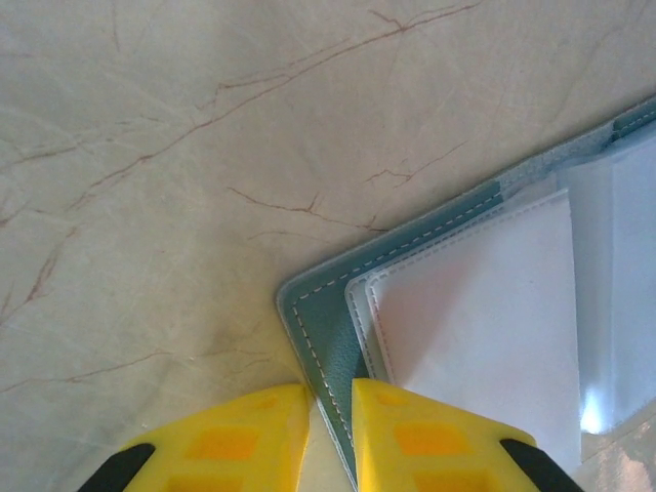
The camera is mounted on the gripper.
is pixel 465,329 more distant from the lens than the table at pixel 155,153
yes
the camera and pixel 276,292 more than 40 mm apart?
yes
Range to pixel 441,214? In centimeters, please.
Approximately 9 cm.
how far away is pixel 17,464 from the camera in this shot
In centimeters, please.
7 cm.
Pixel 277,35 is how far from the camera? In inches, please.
Estimated at 3 in.
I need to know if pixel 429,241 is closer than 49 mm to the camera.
no
